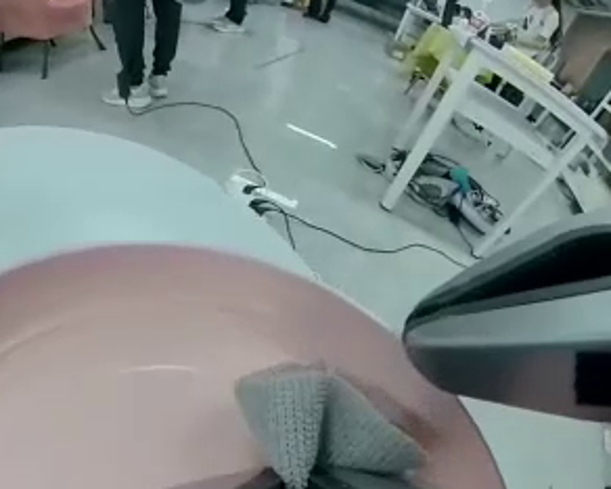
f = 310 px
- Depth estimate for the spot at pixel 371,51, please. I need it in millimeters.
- Roughly 3747 millimeters.
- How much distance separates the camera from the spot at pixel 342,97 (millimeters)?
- Roughly 2282 millimeters.
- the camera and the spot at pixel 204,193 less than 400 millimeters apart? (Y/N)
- Y.
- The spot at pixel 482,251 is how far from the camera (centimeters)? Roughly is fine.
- Roughly 143 centimeters.
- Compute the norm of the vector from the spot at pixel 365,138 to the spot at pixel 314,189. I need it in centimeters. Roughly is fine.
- Roughly 73 centimeters.
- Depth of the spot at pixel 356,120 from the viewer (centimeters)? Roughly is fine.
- Roughly 207 centimeters.
